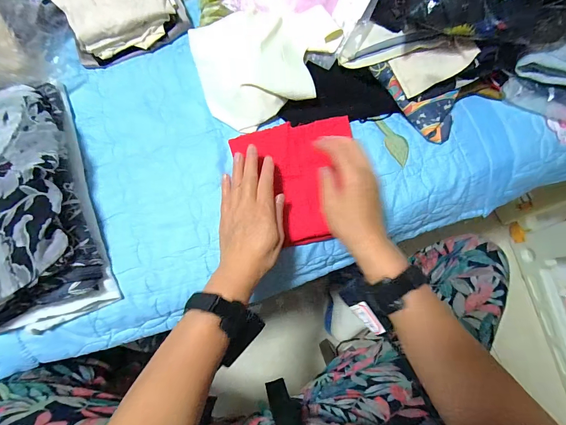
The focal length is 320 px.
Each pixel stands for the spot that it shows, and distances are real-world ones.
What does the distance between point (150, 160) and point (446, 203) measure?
0.486 metres

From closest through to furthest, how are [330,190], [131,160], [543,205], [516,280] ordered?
1. [330,190]
2. [131,160]
3. [543,205]
4. [516,280]

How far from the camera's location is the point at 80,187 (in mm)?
481

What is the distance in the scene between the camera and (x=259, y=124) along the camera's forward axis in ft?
1.692

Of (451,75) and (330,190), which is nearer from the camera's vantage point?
(330,190)

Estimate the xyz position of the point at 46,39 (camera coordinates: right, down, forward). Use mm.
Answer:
(-379, -276, 518)

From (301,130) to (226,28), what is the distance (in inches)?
7.92

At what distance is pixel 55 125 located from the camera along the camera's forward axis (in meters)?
0.466

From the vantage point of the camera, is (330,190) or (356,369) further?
(356,369)

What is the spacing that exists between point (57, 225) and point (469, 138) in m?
0.603

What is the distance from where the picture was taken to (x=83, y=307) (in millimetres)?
439

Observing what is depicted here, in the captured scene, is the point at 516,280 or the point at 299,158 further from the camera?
the point at 516,280

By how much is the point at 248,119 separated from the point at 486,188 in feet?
1.330

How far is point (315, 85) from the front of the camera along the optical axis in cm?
50.9

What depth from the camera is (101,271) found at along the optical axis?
443 mm

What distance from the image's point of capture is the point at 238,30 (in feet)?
1.629

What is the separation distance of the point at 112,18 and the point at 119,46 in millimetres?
40

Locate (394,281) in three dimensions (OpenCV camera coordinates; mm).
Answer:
(119, 74, 333)

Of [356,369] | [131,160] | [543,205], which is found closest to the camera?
[356,369]

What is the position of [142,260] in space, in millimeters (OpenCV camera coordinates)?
(-205, 70, 465)

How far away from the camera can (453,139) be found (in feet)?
1.635

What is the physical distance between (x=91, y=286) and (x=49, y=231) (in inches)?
3.47

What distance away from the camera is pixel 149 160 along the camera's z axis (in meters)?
0.514
